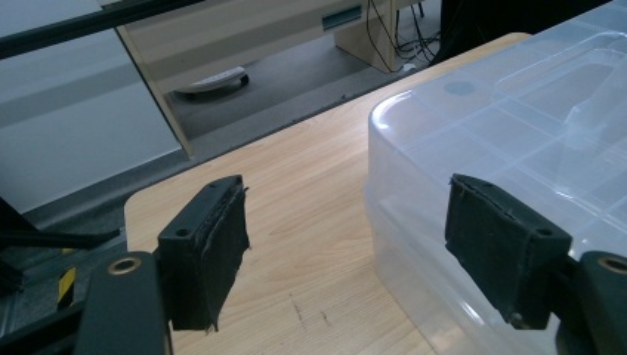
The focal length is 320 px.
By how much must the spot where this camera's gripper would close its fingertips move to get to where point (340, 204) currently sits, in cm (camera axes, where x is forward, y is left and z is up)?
(28.1, -2.3, -2.7)

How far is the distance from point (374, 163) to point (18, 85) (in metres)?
1.343

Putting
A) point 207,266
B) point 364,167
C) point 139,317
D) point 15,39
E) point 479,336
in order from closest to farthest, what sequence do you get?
point 139,317 → point 207,266 → point 479,336 → point 364,167 → point 15,39

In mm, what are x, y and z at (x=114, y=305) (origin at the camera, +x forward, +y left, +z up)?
(53, 34, -22)

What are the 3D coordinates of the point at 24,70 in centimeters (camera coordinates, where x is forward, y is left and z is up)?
(103.8, 94.3, 34.7)

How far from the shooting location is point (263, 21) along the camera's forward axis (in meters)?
1.330

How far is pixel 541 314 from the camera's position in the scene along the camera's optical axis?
7.3cm

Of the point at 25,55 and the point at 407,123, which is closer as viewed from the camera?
the point at 407,123

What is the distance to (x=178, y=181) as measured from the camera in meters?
0.470

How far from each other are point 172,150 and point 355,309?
1.351 meters

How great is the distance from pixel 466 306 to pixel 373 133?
117 millimetres

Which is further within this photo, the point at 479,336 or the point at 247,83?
the point at 247,83

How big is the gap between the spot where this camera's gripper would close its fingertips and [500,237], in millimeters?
51

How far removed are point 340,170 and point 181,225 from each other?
0.372m

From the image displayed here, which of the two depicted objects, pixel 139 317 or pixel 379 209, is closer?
pixel 139 317

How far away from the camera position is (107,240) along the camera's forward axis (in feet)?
3.898

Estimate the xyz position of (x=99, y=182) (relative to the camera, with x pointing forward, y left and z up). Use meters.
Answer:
(1.353, 0.910, -0.025)

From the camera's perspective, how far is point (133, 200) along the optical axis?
1.484 ft

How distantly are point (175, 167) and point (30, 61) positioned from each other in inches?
23.87

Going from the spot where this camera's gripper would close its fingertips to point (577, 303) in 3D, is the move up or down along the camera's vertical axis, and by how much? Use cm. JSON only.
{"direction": "down", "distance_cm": 1.8}

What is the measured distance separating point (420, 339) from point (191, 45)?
1.316 meters

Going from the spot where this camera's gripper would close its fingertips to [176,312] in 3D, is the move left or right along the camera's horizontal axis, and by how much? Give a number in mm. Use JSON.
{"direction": "left", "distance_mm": 40}

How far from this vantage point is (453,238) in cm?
10.0

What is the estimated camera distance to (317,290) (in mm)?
319

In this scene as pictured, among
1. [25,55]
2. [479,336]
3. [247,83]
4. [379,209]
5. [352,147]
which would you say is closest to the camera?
[479,336]

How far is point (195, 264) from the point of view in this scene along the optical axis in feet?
0.222

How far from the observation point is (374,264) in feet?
1.062
